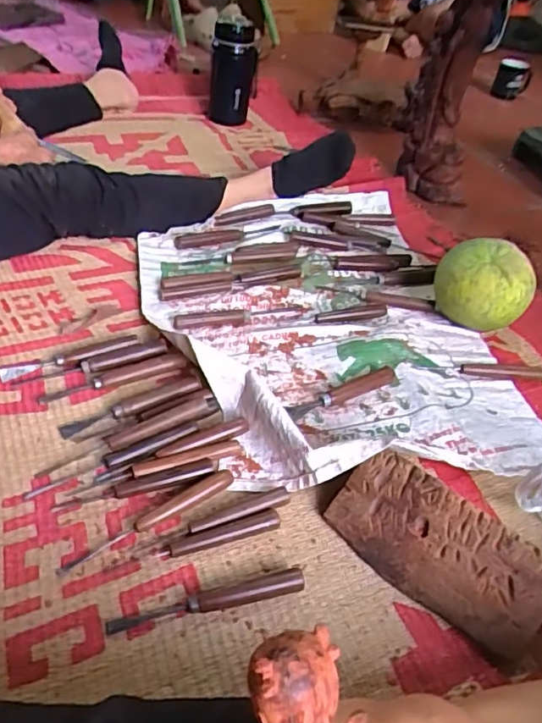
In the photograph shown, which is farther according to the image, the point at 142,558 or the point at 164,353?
the point at 164,353

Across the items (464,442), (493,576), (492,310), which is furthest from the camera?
(492,310)

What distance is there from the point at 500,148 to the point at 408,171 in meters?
0.427

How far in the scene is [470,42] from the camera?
1.063 metres

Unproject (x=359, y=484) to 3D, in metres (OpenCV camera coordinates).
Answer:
(0.088, 0.124, 0.556)

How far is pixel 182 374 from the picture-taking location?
2.240ft

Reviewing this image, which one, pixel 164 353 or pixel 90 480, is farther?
pixel 164 353

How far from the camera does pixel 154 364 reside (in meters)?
0.679

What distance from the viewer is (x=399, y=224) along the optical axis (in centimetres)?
105.4

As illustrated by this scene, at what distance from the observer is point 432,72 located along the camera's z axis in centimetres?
108.6

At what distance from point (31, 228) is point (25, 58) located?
784 millimetres

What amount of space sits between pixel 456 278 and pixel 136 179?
20.30 inches

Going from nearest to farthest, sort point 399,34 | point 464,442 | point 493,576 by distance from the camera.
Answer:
point 493,576, point 464,442, point 399,34

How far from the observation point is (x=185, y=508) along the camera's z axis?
0.550 m

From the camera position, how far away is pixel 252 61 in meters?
1.248

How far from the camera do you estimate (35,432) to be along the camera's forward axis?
23.56 inches

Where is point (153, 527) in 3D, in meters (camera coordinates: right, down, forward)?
(-0.116, 0.163, 0.535)

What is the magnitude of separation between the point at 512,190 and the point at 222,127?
669 millimetres

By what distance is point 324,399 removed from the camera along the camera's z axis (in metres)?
0.684

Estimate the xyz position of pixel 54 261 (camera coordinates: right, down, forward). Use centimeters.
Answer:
(-32.8, -15.1, 83.0)

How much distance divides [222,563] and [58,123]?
1054mm

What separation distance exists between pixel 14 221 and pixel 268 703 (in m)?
0.741

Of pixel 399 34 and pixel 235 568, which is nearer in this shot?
pixel 235 568
